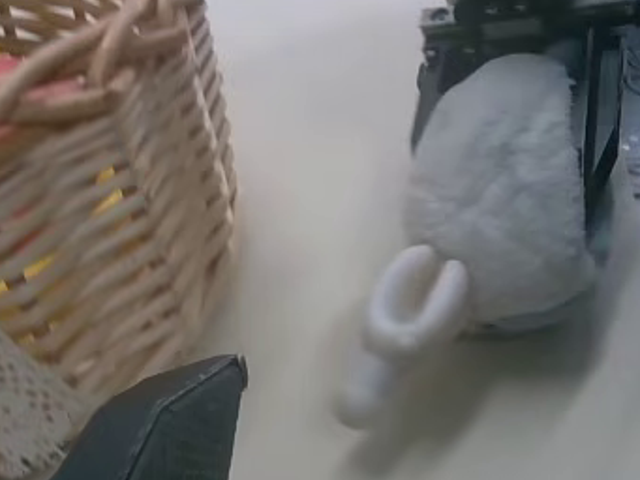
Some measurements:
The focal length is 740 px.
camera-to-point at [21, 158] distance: 6 inches.
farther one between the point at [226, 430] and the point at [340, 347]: The point at [340, 347].
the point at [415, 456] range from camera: 8 inches.
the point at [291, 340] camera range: 9 inches.
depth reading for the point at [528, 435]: 8 inches.
